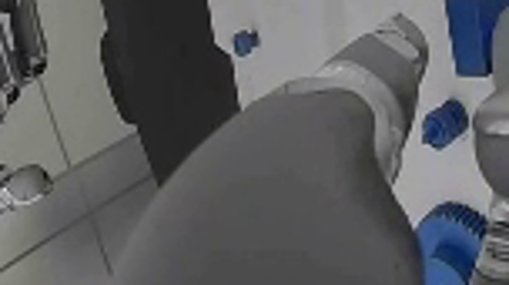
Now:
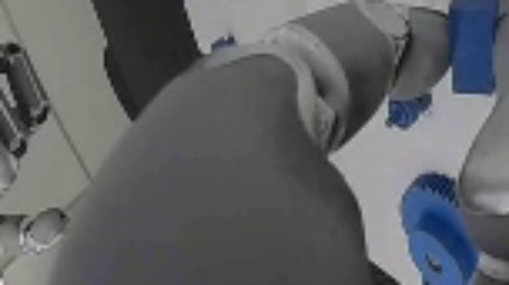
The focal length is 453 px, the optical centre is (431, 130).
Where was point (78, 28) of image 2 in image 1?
[79, 6]
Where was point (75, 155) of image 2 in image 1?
[57, 137]
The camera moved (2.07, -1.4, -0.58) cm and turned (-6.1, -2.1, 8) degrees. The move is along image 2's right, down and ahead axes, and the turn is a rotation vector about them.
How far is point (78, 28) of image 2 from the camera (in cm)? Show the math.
Same point in image 1: (79, 6)
Lens distortion: too large to triangulate
Depth ≈ 142.6 cm
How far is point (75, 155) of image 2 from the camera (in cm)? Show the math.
Same point in image 1: (57, 137)
Lens distortion: too large to triangulate
Depth ≈ 160.8 cm
